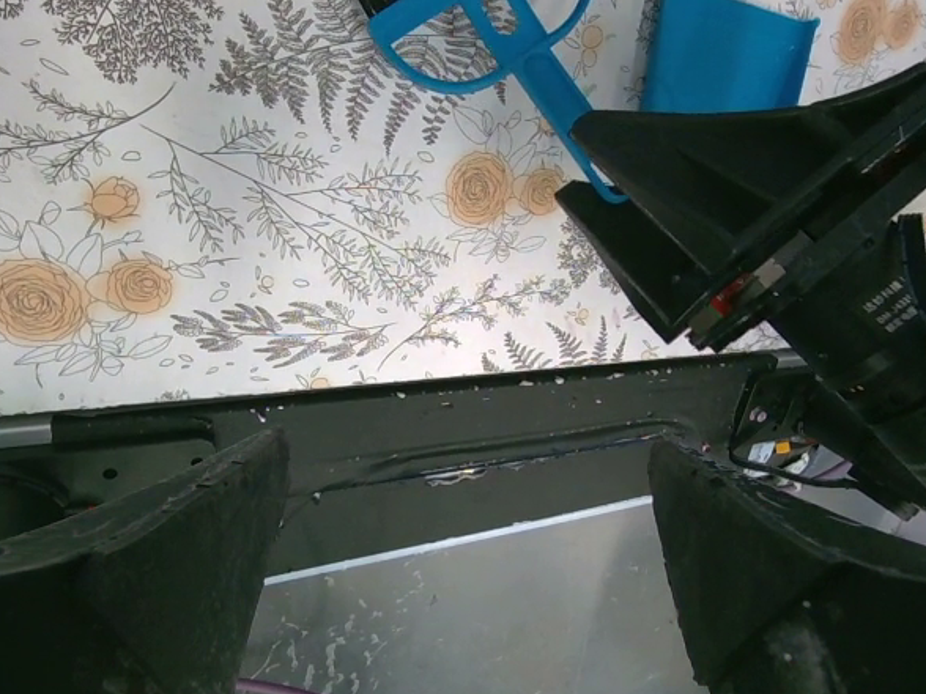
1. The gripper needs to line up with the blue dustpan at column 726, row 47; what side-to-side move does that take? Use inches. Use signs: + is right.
+5.9
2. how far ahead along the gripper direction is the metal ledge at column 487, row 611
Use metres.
0.086
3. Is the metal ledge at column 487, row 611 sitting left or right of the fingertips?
right
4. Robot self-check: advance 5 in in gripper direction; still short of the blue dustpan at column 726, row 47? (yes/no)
Yes.
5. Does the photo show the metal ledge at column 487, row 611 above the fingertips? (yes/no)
No.
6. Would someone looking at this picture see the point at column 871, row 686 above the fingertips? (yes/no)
No.
